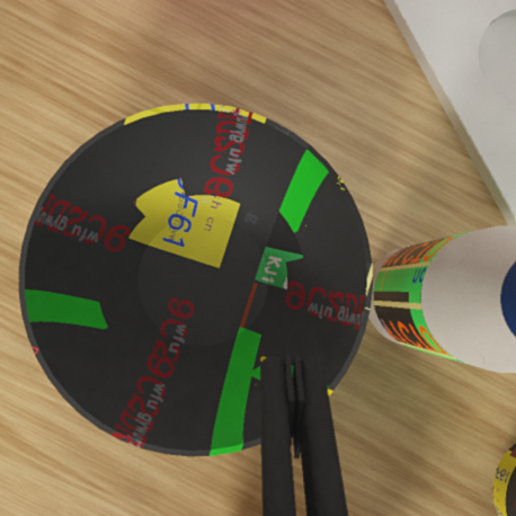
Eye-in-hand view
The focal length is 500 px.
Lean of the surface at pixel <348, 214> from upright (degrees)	8
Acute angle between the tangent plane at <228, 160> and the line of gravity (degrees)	30
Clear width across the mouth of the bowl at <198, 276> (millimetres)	120
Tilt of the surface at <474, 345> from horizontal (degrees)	65
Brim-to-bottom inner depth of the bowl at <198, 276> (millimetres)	56
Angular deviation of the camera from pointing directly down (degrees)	6
